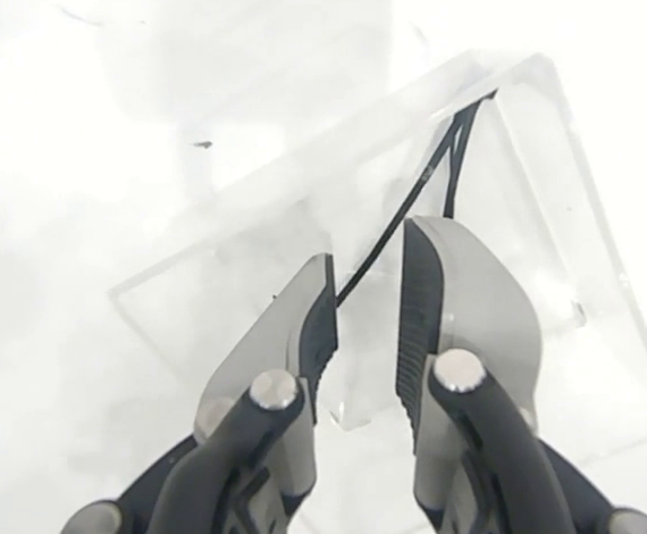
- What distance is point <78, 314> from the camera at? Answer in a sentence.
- It's about 15.4 cm away.
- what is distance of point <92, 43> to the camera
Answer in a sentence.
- I'd estimate 12.2 cm.
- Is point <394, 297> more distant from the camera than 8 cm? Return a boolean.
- true
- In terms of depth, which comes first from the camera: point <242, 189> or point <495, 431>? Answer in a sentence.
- Point <495, 431> is closest.
